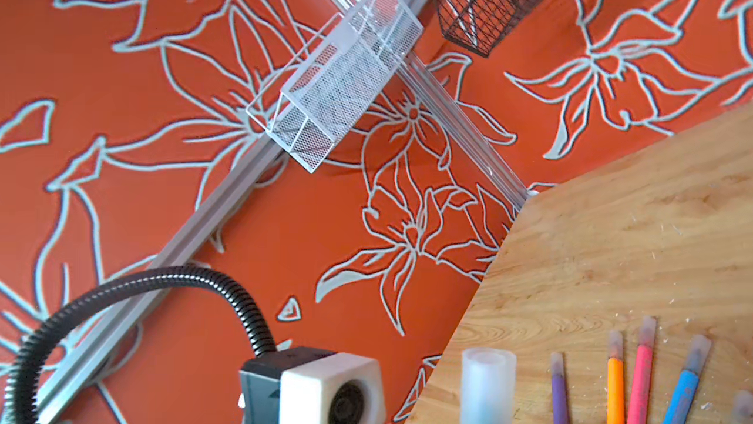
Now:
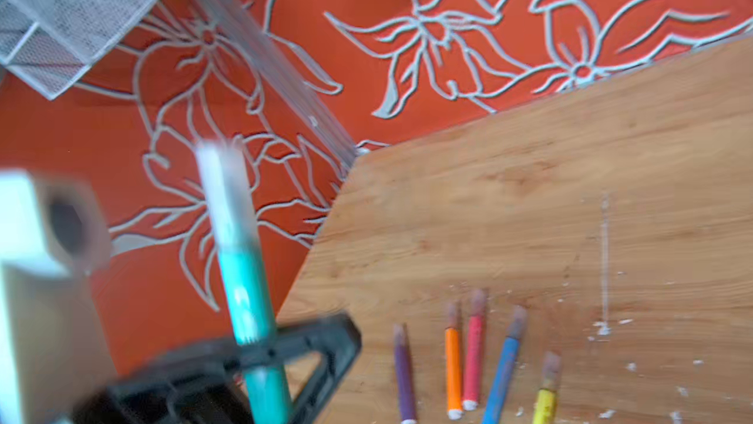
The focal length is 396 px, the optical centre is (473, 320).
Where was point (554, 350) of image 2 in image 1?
[749, 390]
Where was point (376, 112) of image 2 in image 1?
[546, 154]
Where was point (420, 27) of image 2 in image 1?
[592, 65]
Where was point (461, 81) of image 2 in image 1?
[635, 109]
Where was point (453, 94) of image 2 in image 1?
[626, 123]
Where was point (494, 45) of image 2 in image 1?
[674, 64]
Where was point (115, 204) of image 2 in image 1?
[341, 247]
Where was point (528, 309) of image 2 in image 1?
[713, 339]
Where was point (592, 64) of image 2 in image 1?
out of view
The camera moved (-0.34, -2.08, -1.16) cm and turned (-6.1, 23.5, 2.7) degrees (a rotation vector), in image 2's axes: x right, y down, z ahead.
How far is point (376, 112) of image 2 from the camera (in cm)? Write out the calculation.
Same point in image 1: (546, 154)
Lens distortion: small, but non-square pixels can throw off triangulation
Depth by eye ≈ 75.2 cm
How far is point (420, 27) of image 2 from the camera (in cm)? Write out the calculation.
Same point in image 1: (592, 65)
Lens distortion: small, but non-square pixels can throw off triangulation
Depth by eye ≈ 59.8 cm
